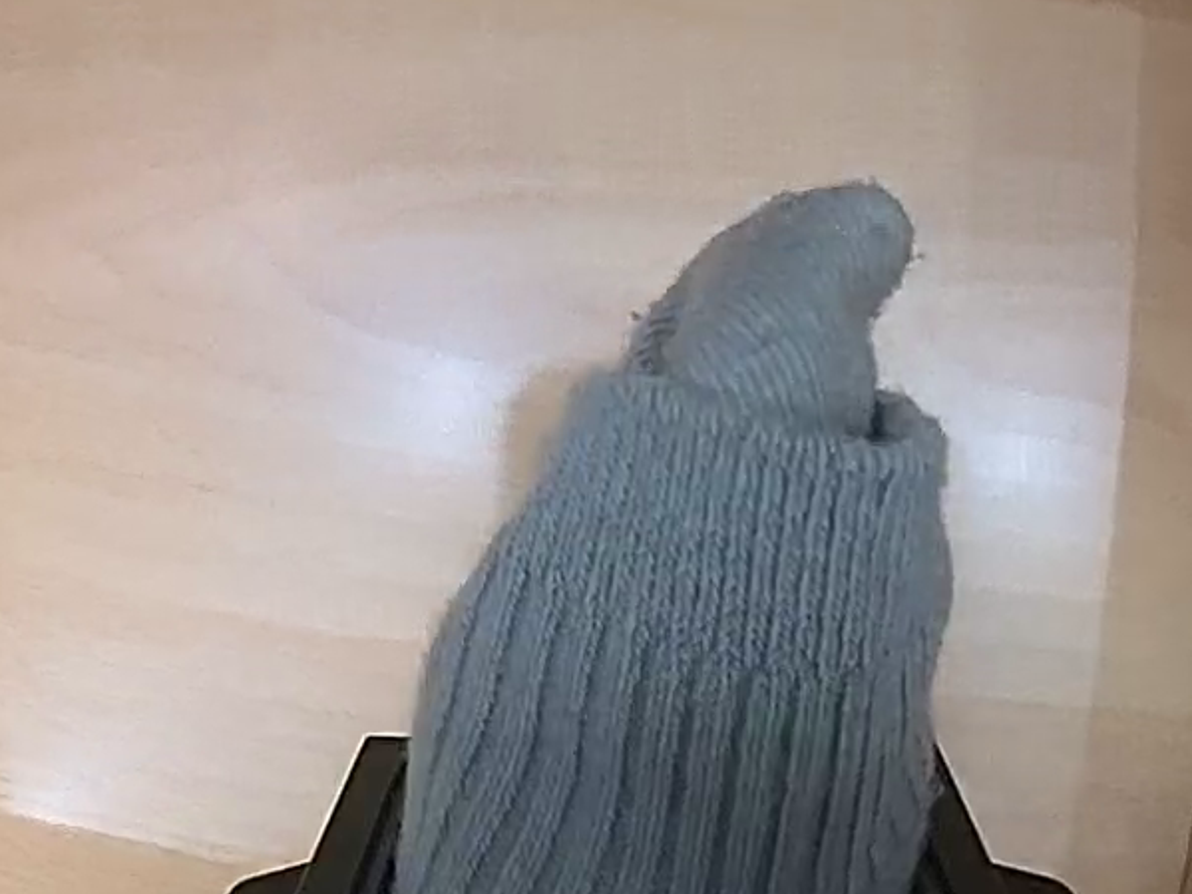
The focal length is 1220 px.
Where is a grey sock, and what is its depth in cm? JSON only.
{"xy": [667, 755], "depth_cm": 8.9}
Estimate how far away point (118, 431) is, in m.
0.170
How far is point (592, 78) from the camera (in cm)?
17.1
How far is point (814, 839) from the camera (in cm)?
8.9
